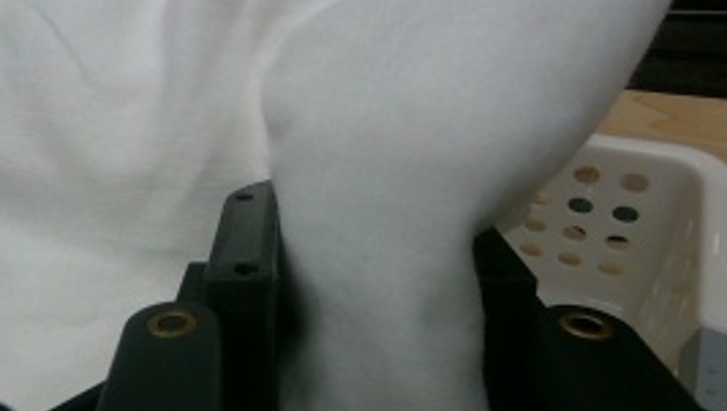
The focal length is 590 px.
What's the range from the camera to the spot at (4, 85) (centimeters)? 11.3 centimeters
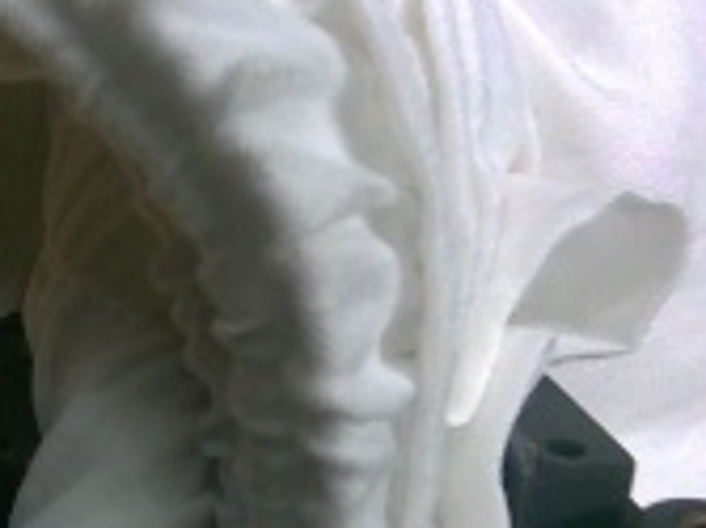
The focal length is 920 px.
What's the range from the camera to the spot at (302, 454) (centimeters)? 6.5 centimeters
